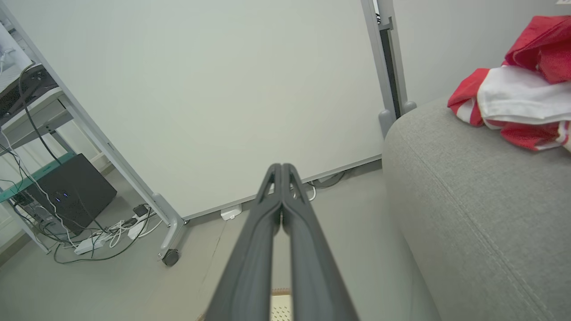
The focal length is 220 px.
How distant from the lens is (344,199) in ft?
2.654

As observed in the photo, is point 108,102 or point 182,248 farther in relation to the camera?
point 182,248

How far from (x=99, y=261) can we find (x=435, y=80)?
1.725m

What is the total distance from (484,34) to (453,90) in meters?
0.168

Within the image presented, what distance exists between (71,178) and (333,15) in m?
2.169

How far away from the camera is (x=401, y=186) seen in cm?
38.2

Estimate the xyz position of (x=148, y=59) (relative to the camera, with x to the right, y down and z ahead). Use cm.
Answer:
(-41.3, -31.0, 65.9)

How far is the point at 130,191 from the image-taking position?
1.927m

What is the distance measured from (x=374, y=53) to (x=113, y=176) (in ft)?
10.048

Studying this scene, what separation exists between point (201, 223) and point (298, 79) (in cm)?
80.3

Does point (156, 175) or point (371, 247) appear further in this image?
point (156, 175)

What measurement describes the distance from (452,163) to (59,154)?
8.942ft

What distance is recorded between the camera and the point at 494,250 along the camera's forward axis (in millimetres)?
196

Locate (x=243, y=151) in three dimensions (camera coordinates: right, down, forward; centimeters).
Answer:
(-14.7, -3.3, 81.5)

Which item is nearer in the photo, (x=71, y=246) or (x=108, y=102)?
(x=108, y=102)

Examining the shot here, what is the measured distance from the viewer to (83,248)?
4.186ft

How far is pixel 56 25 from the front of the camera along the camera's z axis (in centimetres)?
61.0

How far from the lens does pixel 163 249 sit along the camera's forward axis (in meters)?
0.878

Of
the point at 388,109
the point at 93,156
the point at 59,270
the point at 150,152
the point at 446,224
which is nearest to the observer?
the point at 446,224

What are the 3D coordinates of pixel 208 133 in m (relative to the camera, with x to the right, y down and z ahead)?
(-0.268, -0.095, 0.782)

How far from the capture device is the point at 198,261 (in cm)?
83.6

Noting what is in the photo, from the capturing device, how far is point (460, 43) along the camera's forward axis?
1.972 feet

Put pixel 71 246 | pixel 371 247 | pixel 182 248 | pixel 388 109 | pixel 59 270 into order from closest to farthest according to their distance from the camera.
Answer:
1. pixel 371 247
2. pixel 388 109
3. pixel 182 248
4. pixel 59 270
5. pixel 71 246
